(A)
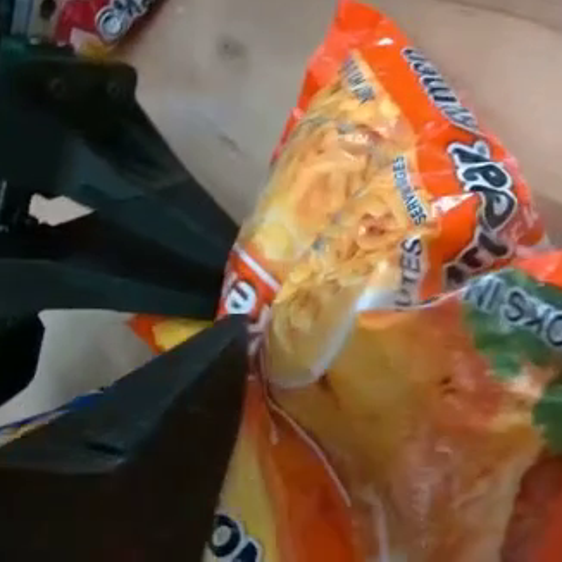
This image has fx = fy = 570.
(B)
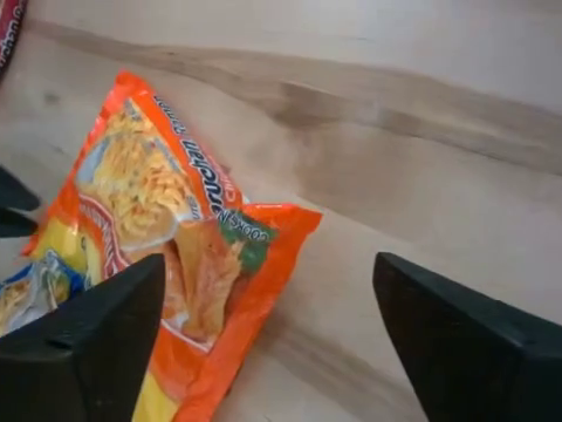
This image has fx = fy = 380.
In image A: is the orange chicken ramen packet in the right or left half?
right
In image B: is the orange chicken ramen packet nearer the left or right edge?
left
